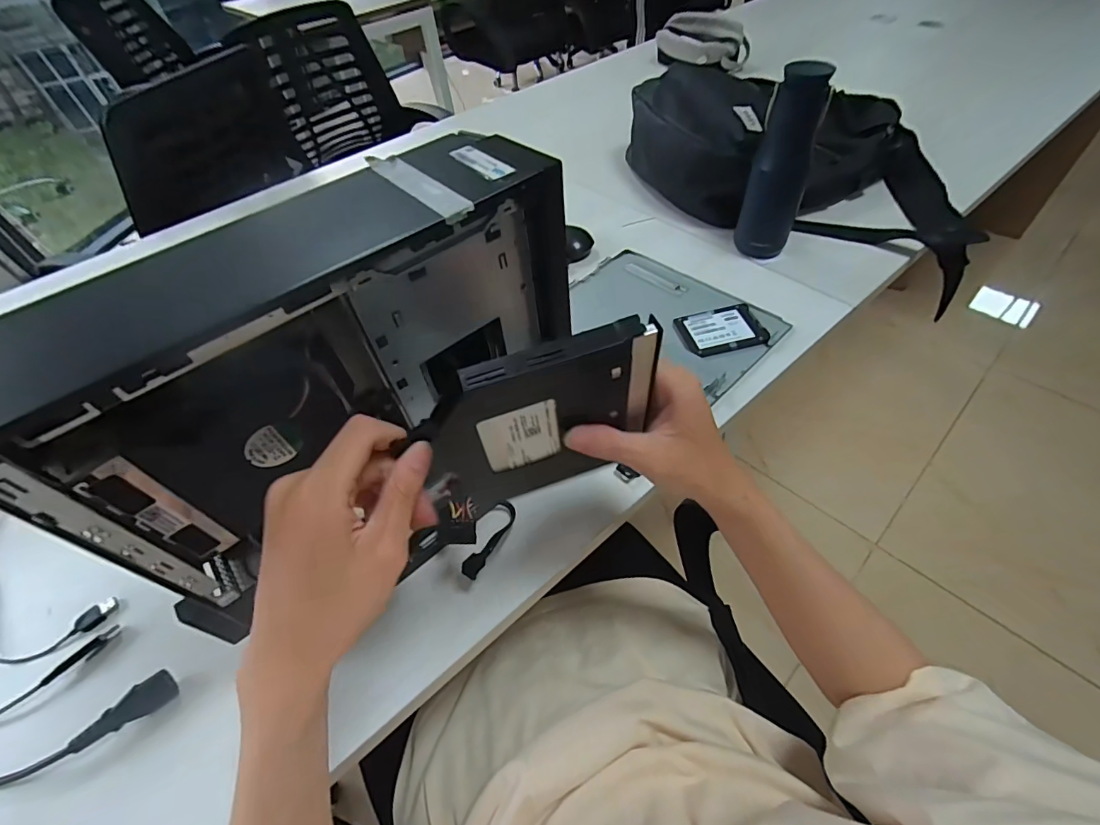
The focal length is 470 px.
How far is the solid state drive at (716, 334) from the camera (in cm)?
58.0
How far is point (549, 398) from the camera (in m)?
0.280
